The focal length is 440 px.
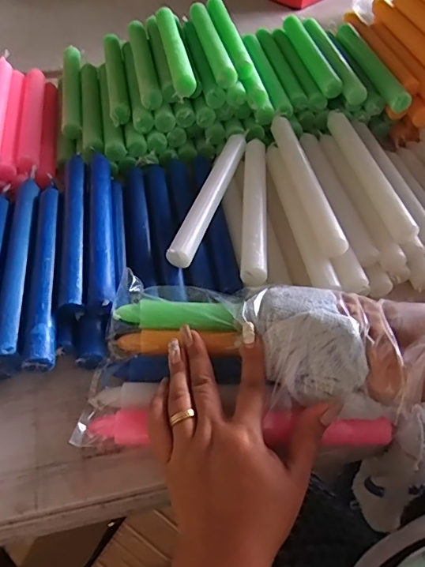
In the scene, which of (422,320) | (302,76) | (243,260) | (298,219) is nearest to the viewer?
(422,320)

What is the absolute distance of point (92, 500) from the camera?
0.988 feet

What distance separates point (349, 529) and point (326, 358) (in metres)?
0.246

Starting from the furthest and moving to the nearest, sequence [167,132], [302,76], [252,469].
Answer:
1. [302,76]
2. [167,132]
3. [252,469]

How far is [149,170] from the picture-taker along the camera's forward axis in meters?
0.488

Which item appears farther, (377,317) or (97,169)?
(97,169)

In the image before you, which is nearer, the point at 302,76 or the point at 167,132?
the point at 167,132

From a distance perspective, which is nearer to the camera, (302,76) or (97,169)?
(97,169)

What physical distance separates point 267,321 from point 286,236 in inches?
4.99

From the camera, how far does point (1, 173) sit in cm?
45.7

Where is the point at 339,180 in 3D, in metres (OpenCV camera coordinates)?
(0.131, -0.106, 0.455)

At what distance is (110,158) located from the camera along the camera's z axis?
1.608 feet

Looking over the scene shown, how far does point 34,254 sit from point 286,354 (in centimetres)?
22.8

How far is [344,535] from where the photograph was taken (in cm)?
43.3

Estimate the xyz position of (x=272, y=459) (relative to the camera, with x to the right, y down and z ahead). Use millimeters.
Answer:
(38, 111, 276)

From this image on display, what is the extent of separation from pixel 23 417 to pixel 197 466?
0.472 ft

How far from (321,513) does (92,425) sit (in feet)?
0.885

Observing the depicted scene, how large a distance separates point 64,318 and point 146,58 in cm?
35.2

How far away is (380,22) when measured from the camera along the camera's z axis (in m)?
0.602

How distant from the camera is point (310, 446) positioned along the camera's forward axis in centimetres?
28.4

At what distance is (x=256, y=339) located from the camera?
0.319 metres

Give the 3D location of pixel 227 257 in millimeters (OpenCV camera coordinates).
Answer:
(13, -24, 404)

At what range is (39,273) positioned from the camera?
36.4 centimetres
